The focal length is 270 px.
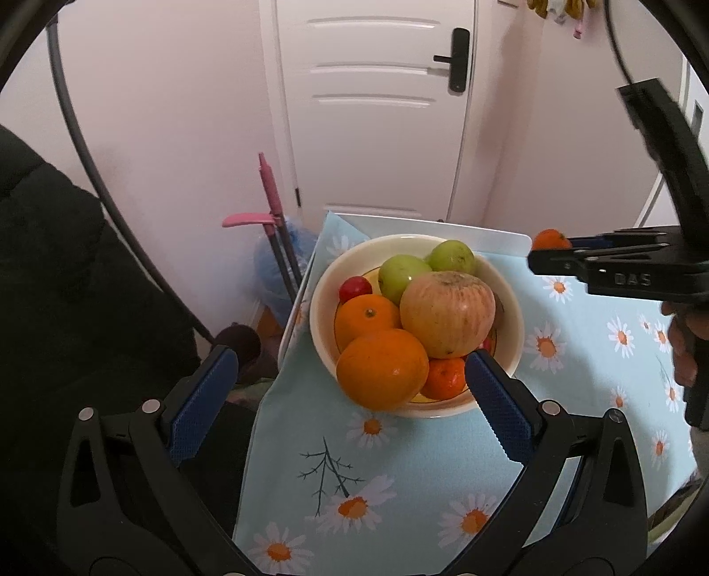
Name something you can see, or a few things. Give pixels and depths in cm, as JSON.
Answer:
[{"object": "cream bowl", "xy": [507, 291], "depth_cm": 24.4}, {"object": "tablecloth", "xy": [399, 465], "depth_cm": 17.1}, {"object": "white door", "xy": [377, 111], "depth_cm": 96.1}, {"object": "large apple", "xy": [448, 313], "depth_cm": 16.6}, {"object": "small tangerine", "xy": [446, 377], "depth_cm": 18.7}, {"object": "small red fruit", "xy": [355, 289], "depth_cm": 25.2}]

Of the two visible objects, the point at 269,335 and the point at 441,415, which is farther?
the point at 269,335

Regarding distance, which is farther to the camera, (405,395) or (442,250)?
(442,250)

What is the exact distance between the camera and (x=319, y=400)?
8.31 inches

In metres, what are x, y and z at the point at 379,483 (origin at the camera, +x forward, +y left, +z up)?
(0.162, -0.021, -0.162)

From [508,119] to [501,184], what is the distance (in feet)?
0.956

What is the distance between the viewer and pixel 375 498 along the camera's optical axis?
152mm

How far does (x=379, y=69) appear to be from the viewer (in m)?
0.827

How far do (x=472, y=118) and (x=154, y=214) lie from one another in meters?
1.133

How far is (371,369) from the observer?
0.150 m

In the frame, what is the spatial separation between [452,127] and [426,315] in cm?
105.2

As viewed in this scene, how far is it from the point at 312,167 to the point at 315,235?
1.478 feet

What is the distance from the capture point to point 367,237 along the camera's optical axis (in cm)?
33.4

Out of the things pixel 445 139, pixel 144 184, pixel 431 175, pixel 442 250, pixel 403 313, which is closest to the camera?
pixel 403 313

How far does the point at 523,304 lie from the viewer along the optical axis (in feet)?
0.890

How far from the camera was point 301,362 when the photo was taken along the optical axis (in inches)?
8.71

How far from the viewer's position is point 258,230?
1065 millimetres

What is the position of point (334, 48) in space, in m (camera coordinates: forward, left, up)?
(0.780, 0.069, 0.844)
